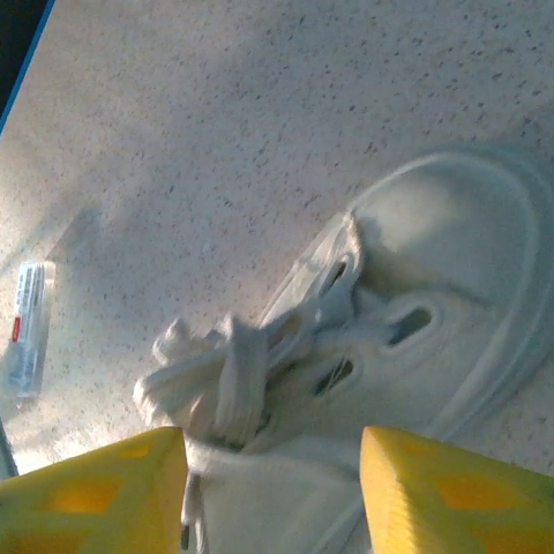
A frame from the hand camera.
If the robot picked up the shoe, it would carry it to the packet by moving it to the left in the frame.
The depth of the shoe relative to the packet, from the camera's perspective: closer.
